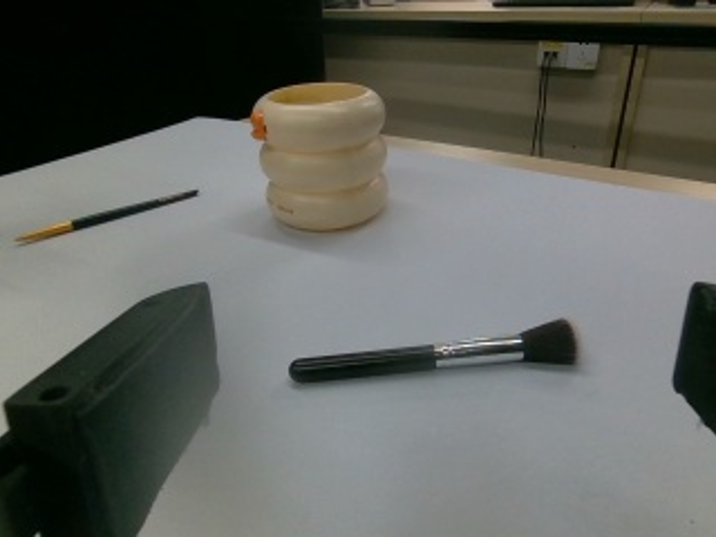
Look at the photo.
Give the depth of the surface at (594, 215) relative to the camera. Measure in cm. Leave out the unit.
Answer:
38.1
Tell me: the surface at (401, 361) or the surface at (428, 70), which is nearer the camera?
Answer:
surface at (401, 361)
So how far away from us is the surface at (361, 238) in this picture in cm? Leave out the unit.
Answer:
37.9
